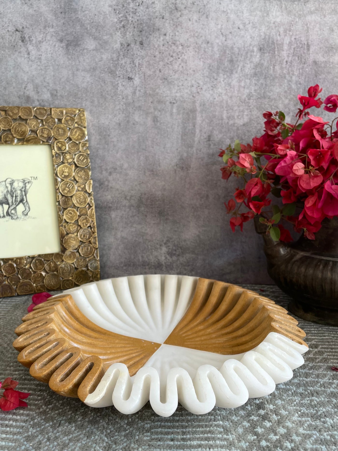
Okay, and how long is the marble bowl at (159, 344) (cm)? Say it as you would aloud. thirty centimetres
